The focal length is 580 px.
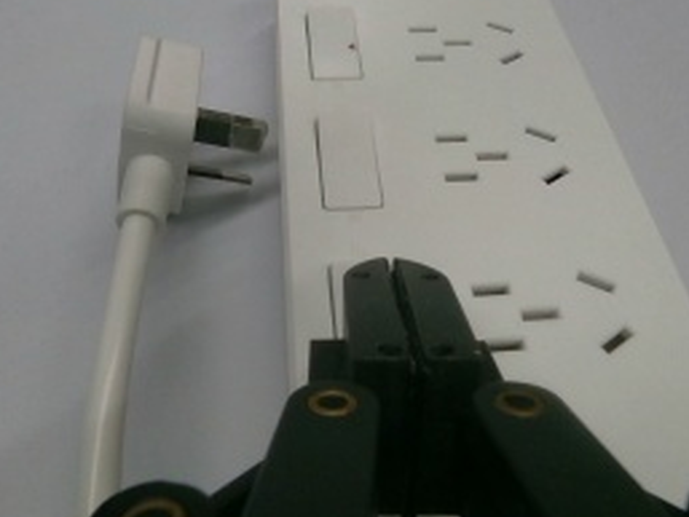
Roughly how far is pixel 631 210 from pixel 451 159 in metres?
0.043

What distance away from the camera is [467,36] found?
17.0 centimetres

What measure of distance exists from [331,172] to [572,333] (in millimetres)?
63

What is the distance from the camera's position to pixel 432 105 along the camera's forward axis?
6.01 inches

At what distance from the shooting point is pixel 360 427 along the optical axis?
0.215ft

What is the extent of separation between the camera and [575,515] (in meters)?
0.053

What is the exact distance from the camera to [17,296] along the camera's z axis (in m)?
0.143

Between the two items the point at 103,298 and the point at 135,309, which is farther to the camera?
the point at 103,298

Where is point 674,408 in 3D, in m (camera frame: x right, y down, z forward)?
(0.062, 0.028, 0.110)

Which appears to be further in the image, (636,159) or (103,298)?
(636,159)

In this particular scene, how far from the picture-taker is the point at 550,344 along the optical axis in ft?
0.379

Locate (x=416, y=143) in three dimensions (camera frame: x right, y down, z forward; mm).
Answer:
(18, -28, 144)

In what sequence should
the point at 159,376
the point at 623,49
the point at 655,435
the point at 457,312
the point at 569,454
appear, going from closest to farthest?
the point at 569,454 → the point at 457,312 → the point at 655,435 → the point at 159,376 → the point at 623,49

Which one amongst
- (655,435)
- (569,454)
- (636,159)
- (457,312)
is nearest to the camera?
(569,454)

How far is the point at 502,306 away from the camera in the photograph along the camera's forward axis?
120mm

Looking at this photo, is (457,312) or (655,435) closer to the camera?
(457,312)

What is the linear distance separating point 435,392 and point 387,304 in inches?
0.70

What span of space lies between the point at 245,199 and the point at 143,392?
2.37 inches

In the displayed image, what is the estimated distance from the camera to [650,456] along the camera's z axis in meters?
0.104

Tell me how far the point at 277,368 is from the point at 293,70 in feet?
0.260

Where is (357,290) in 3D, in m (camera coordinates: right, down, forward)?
(0.002, 0.005, 0.093)

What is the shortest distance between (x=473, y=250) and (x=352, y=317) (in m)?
0.050

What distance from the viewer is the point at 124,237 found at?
0.402 ft
